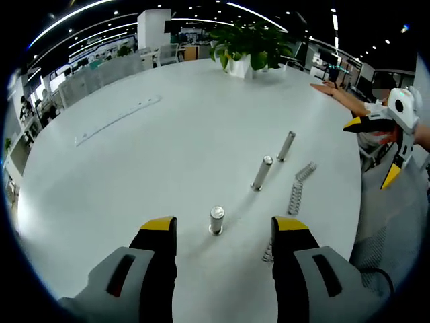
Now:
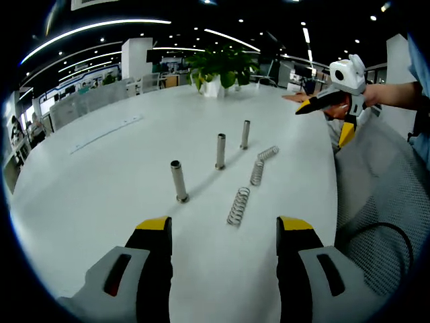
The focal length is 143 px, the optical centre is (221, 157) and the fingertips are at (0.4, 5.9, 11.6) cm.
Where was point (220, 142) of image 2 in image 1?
[264, 167]
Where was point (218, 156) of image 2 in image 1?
[258, 178]
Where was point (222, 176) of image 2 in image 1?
[257, 200]
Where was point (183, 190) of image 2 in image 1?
[217, 221]
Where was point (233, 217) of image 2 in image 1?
[267, 254]
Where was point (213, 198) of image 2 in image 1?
[249, 230]
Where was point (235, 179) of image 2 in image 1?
[271, 204]
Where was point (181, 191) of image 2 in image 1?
[215, 222]
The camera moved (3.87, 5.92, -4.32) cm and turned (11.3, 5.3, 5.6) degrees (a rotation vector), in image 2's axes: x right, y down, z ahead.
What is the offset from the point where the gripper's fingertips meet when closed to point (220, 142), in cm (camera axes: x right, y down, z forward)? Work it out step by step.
In image 1: (264, 167)
Lens distortion: small
Corrected for the turn = (264, 167) rotated by (-11.3, -5.3, -5.6) degrees = (253, 192)
Shift in y = 192 - 142 = 50 px
Pixels from centre = 192 - 157 = 35 px
Depth = (focal length * move down - pixels from centre * move ahead) / shift = (143 * 5.92 - 35 * (-4.32)) / 50 = (846.56 - (-151.2)) / 50 = 997.76 / 50 = 20.0 cm
Right of the camera = (x - centre x) * depth / focal length = (220 - 221) * 20.0 / 143 = -0.1 cm
Down from the camera = (y - centre y) * depth / focal length = (142 - 157) * 20.0 / 143 = -2.1 cm
From the fingertips = (right, down, depth) - fingertips = (-0.1, -2.1, 20.0) - (0.4, 5.9, 11.6) = (-0.5, -8.0, 8.4) cm
Would closing now pinch that exact spot? no
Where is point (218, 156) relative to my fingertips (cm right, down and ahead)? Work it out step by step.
In image 1: (258, 178)
Lens distortion: small
Corrected for the turn = (258, 178) rotated by (-11.3, -5.3, -5.6) degrees = (249, 204)
Shift in y = 204 - 156 = 48 px
Pixels from centre = 204 - 157 = 47 px
Depth = (focal length * move down - pixels from centre * move ahead) / shift = (143 * 5.92 - 47 * (-4.32)) / 48 = (846.56 - (-203.04)) / 48 = 1049.6 / 48 = 21.9 cm
Right of the camera = (x - centre x) * depth / focal length = (218 - 221) * 21.9 / 143 = -0.5 cm
Down from the camera = (y - centre y) * depth / focal length = (156 - 157) * 21.9 / 143 = -0.2 cm
From the fingertips = (right, down, depth) - fingertips = (-0.5, -0.2, 21.9) - (0.4, 5.9, 11.6) = (-0.9, -6.1, 10.3) cm
Would closing now pinch that exact spot? no
